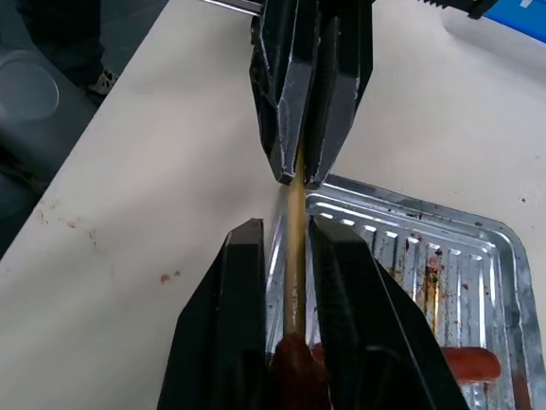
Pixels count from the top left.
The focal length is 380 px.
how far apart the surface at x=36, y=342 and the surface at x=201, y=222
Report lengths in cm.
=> About 8.8 cm, straight-line.
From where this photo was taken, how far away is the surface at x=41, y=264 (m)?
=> I'd say 0.171 m.
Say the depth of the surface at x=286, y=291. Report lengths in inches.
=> Roughly 3.5 in.
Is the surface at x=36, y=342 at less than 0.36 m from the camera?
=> Yes
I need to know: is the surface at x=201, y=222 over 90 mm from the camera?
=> Yes
